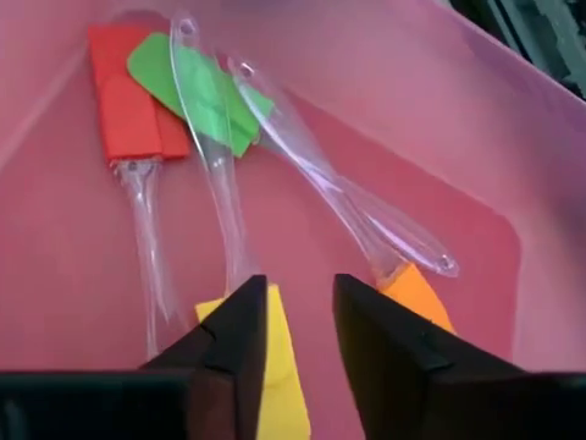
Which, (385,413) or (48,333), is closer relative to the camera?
(385,413)

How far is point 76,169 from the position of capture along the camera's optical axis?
0.144 m

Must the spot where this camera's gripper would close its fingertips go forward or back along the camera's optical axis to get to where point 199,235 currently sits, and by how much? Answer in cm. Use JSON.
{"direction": "forward", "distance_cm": 4.8}

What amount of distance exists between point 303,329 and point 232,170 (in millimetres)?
74

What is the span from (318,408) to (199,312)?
6.2cm

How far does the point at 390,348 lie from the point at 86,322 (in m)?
0.109

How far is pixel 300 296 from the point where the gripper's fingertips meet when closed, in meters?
0.061

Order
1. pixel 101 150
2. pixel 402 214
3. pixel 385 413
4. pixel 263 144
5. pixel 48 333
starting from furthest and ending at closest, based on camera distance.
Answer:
pixel 402 214 > pixel 263 144 > pixel 101 150 > pixel 48 333 > pixel 385 413

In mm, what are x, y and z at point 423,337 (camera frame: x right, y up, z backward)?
(22, -20, -70)

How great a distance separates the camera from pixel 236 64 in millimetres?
183

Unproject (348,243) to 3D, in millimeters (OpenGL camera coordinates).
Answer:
(25, -11, -186)

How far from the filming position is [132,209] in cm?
14.9

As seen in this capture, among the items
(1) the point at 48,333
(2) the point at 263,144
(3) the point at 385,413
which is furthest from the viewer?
(2) the point at 263,144

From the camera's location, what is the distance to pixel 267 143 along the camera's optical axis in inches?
7.12

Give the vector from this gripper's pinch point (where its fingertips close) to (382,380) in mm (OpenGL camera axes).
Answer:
(15, -11, 35)

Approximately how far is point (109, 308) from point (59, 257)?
25 mm

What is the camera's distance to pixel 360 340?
8.5 cm

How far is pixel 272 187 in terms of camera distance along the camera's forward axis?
178 millimetres

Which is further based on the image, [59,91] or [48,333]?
[59,91]

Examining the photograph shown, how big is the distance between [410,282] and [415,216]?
38 mm

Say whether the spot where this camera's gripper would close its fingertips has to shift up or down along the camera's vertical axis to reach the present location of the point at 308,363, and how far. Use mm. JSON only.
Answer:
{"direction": "down", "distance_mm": 40}

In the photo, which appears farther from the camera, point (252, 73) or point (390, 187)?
point (390, 187)

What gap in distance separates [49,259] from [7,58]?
8.3 cm

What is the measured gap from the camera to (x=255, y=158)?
178 millimetres

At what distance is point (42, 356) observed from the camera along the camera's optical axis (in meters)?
0.123

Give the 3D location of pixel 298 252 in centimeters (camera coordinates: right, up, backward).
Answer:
(0.2, -1.4, -17.5)

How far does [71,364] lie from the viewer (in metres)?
0.127
